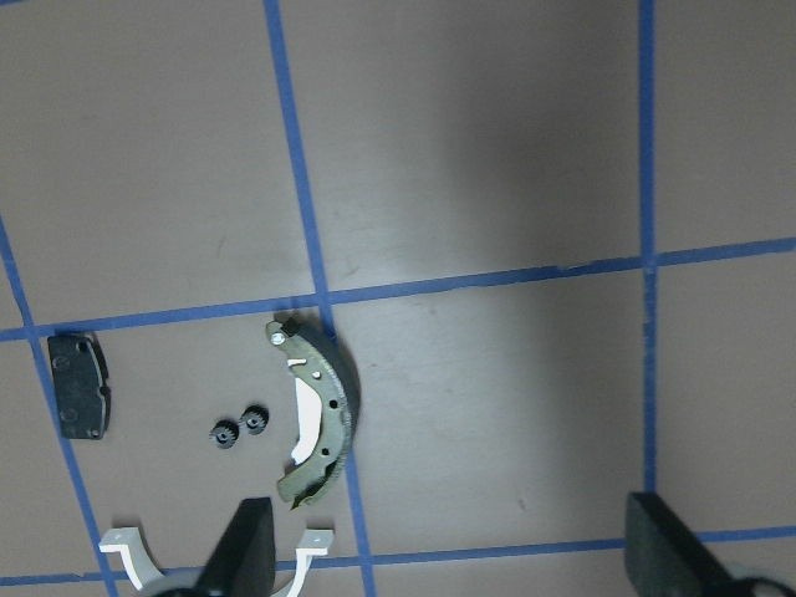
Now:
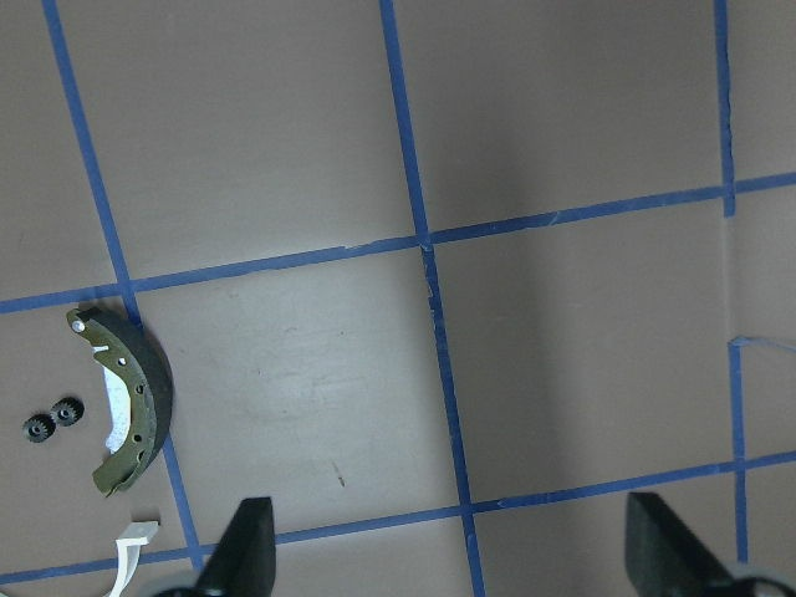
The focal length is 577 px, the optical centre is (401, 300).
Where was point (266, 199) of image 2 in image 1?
[480, 213]
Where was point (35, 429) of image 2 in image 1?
[221, 436]
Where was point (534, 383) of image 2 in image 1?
[743, 420]
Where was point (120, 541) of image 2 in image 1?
[300, 550]
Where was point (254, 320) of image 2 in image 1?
[452, 338]
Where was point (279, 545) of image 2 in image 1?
[450, 561]
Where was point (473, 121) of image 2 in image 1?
[719, 137]
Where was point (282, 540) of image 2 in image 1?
[454, 556]
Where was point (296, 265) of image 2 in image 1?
[503, 284]
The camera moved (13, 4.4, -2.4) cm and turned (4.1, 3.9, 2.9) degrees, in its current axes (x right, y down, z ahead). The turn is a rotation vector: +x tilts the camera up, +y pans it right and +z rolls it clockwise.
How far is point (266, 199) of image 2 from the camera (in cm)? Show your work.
In image 1: (480, 213)
Lens distortion: small
With the camera's turn undone = (480, 213) rotated by (-4.1, -3.9, -2.9) degrees = (436, 252)
Shift in x = 436 − 266 = 170 px
Pixels from centre = 436 − 401 = 35 px
Depth = (focal length × move right − pixels from centre × move ahead) ÷ shift = (577 × 13 − 35 × (-2.4)) ÷ 170 = (7501 − (-84)) ÷ 170 = 7585 ÷ 170 = 44.6 cm
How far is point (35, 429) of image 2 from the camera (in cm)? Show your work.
In image 1: (221, 436)
Lens distortion: small
With the camera's turn undone = (221, 436) rotated by (-4.1, -3.9, -2.9) degrees = (181, 495)
Shift in x = 181 − 35 = 146 px
Pixels from centre = 181 − 401 = -220 px
Depth = (focal length × move right − pixels from centre × move ahead) ÷ shift = (577 × 13 − (-220) × (-2.4)) ÷ 146 = (7501 − 528) ÷ 146 = 6973 ÷ 146 = 47.8 cm
